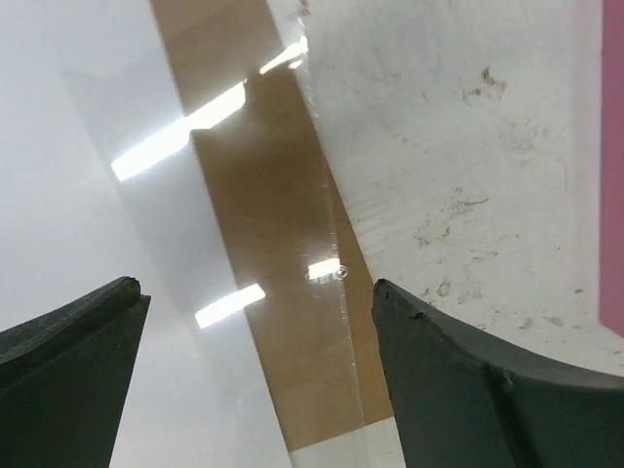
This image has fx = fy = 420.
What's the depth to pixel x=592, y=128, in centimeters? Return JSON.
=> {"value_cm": 22.3}
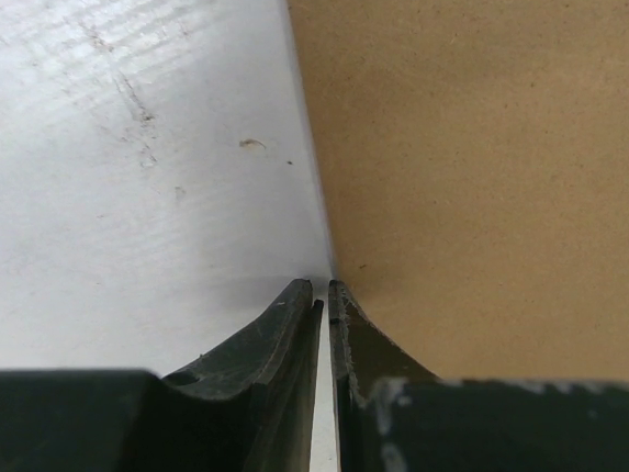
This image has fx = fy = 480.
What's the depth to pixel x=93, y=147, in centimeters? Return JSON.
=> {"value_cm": 12.1}
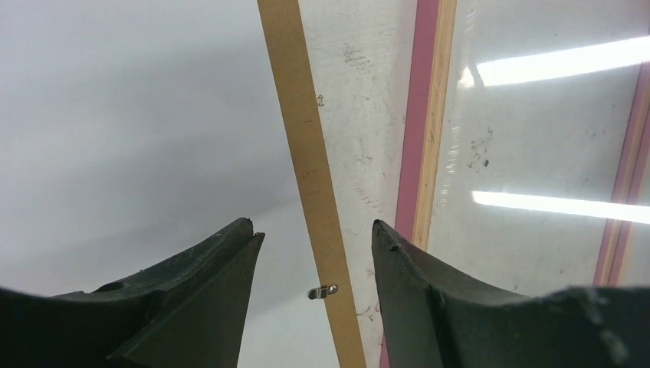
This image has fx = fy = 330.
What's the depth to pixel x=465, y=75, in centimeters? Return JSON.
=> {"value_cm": 25.1}
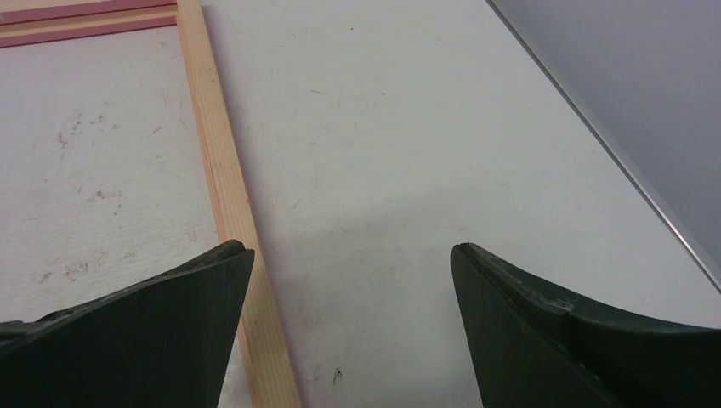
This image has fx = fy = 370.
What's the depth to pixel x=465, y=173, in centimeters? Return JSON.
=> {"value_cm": 23.4}
